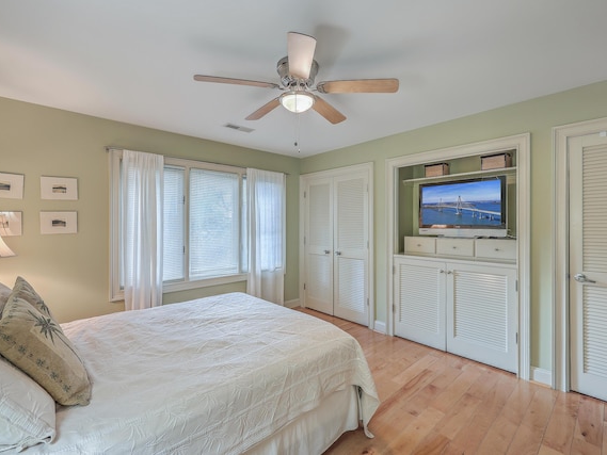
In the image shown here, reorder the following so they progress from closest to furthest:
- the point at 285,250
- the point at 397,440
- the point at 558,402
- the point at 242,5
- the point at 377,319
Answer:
the point at 242,5 → the point at 397,440 → the point at 558,402 → the point at 377,319 → the point at 285,250

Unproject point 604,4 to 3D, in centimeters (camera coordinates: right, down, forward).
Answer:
(152, -113, 147)

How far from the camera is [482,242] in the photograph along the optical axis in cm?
303

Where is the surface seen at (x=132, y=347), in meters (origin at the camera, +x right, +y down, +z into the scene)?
(-1.03, 0.72, 1.71)

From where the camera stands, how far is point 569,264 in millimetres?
2418

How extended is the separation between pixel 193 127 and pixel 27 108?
4.66 feet

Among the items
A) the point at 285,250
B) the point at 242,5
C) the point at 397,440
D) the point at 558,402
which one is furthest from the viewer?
the point at 285,250

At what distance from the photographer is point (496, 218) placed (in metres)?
2.97

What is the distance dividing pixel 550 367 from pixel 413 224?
1.97m

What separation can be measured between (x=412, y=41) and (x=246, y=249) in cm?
307

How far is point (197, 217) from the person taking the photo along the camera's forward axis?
365 cm

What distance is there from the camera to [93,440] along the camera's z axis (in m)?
1.00

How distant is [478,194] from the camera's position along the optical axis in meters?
3.09

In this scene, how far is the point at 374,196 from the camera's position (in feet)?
12.2

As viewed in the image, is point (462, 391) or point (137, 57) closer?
point (137, 57)

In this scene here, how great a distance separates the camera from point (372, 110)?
2765mm

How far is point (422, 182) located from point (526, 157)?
1184 mm

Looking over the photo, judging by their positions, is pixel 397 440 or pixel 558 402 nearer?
pixel 397 440

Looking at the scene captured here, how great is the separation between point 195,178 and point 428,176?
284 centimetres

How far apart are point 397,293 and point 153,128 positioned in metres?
3.48

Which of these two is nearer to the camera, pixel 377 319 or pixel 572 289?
pixel 572 289

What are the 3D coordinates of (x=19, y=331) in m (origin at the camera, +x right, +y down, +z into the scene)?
(-1.13, 0.42, 1.13)

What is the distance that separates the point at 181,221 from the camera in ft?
11.5
